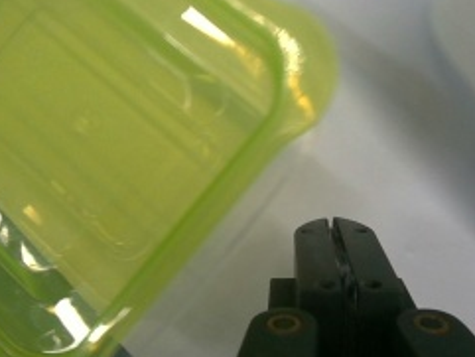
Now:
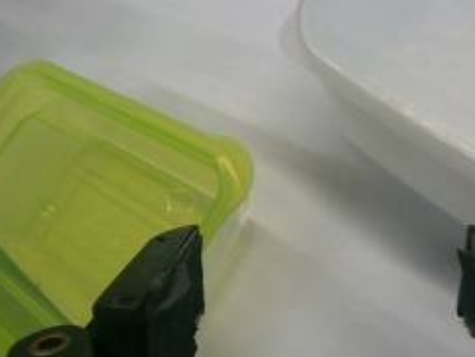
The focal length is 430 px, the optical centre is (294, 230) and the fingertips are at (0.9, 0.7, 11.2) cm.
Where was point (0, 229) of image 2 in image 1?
out of view
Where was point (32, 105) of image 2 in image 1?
out of view
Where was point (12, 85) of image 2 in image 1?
out of view
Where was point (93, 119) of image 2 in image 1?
out of view
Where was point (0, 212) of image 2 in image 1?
out of view
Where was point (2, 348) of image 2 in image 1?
out of view
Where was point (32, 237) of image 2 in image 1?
out of view
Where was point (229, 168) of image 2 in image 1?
[296, 71]
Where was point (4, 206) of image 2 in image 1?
out of view
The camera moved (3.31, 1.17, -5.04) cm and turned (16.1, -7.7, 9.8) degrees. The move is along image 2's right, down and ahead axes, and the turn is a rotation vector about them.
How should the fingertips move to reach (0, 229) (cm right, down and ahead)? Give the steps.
Same point in image 1: out of view, so can't triangulate
Depth by eye ≈ 23.0 cm
Right of the camera ≈ -15.9 cm
Down from the camera ≈ 0.0 cm
From the fingertips = (right, down, depth) - fingertips = (-15.9, 0.0, 23.0) - (0.9, 0.7, 11.2) = (-16.8, -0.7, 11.8) cm
Would closing now pinch that exact spot? no
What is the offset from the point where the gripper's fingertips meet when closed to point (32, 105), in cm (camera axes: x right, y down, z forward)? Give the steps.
Same point in image 1: out of view, so can't triangulate
Depth by eye ≈ 20.4 cm
Right of the camera ≈ -12.6 cm
Down from the camera ≈ -6.0 cm
From the fingertips = (right, down, depth) - fingertips = (-12.6, -6.0, 20.4) - (0.9, 0.7, 11.2) = (-13.5, -6.7, 9.2) cm
Would closing now pinch that exact spot? no
